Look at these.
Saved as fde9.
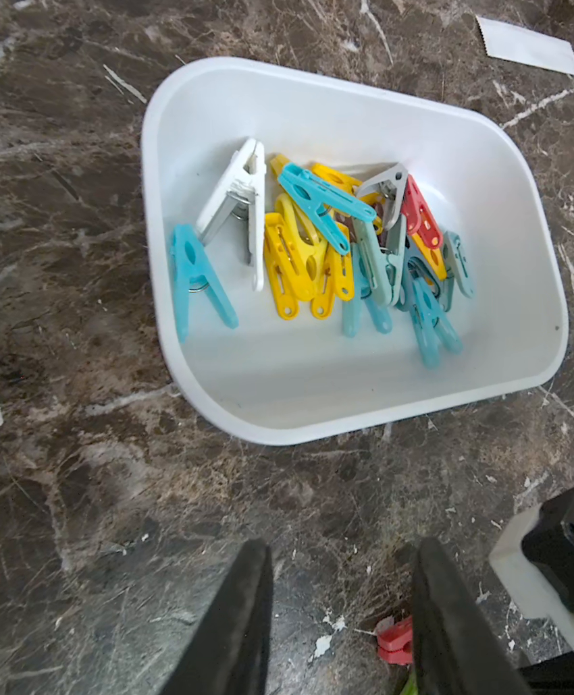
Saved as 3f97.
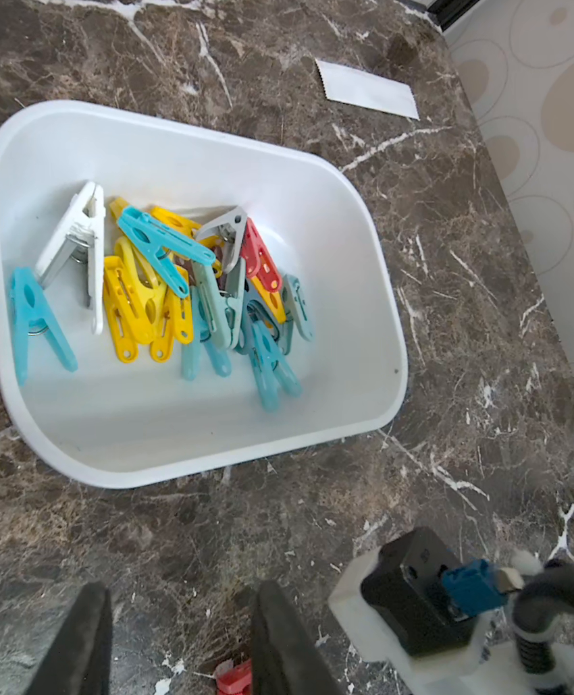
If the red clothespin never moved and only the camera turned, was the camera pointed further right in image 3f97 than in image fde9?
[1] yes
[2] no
[1] yes

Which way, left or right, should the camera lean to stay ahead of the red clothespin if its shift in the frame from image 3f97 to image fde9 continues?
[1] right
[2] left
[1] right

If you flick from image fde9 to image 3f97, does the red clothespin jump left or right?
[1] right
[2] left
[2] left

